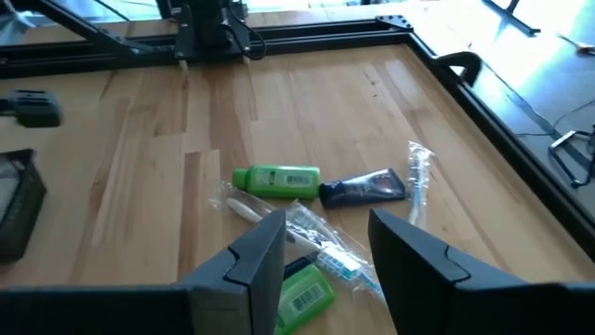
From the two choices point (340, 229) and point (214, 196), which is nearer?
point (340, 229)

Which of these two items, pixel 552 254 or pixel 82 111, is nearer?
pixel 552 254

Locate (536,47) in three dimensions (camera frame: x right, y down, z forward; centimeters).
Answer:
(179.0, -91.3, 228.2)

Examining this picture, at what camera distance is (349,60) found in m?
0.53

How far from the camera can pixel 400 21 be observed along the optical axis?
586 mm

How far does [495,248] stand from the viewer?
30.4 centimetres

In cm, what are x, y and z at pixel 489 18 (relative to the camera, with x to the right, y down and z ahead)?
(163.0, -130.5, 260.9)

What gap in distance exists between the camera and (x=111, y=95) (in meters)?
0.45

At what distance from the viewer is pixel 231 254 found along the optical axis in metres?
0.07

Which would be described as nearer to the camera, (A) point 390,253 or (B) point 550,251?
(A) point 390,253

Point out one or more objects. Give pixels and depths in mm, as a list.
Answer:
- green bottle (276, 180): 328 mm
- dark blue tube (364, 189): 330 mm

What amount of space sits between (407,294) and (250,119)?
37.8 centimetres

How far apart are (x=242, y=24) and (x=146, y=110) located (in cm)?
21.2

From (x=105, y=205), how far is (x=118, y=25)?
43.9 cm

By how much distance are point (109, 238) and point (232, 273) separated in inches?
12.09

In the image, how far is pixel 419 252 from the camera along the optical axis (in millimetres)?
71

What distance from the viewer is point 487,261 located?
295mm

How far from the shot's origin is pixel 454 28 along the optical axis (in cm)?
247.0
